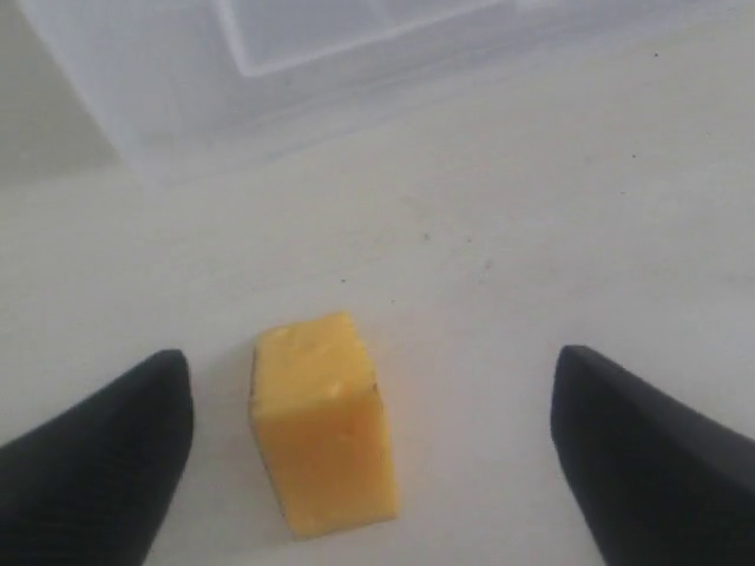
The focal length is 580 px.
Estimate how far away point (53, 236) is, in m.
0.259
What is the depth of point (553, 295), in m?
0.221
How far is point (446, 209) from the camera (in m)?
0.251
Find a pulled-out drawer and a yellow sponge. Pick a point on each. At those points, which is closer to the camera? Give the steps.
Pulled-out drawer: pixel (330, 54), depth ≈ 28.0 cm
Yellow sponge: pixel (320, 425), depth ≈ 15.2 cm
Depths: 15.2 < 28.0
Answer: yellow sponge
